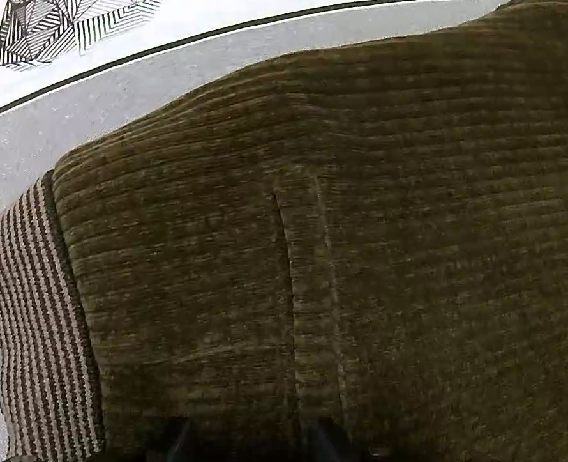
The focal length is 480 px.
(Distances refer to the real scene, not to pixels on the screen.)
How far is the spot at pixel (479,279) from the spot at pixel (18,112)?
Close to 24.4cm.
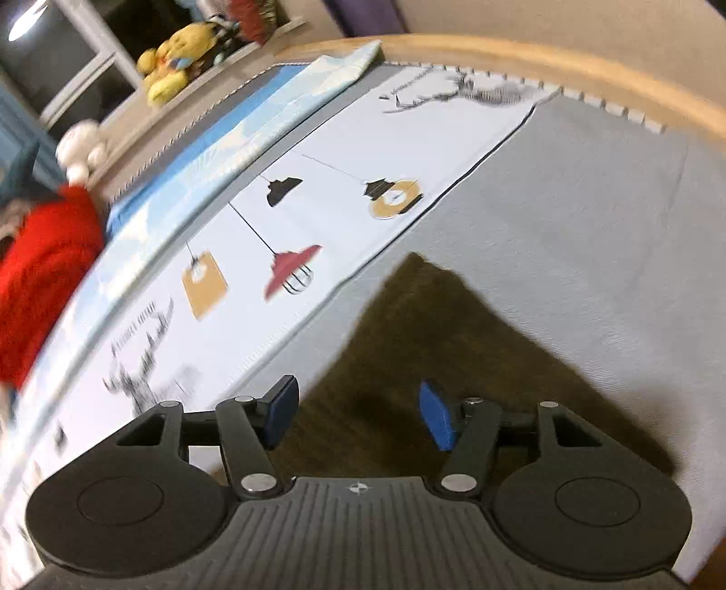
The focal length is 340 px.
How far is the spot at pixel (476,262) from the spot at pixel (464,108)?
Close to 27.1cm.
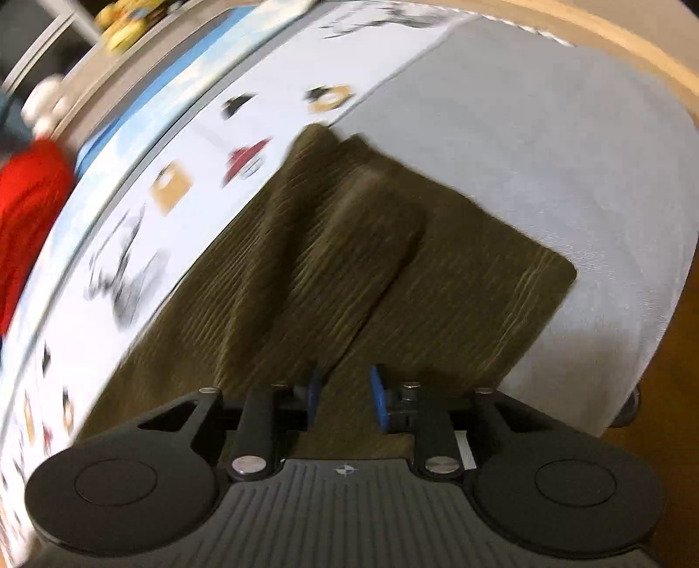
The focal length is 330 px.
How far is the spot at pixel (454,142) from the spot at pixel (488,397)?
Close to 25.8cm.
